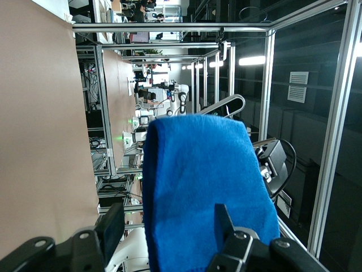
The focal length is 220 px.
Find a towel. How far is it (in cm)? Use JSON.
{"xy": [203, 170], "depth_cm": 17.7}
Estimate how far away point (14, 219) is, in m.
0.64
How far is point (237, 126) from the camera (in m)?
0.20
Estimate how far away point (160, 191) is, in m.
0.17
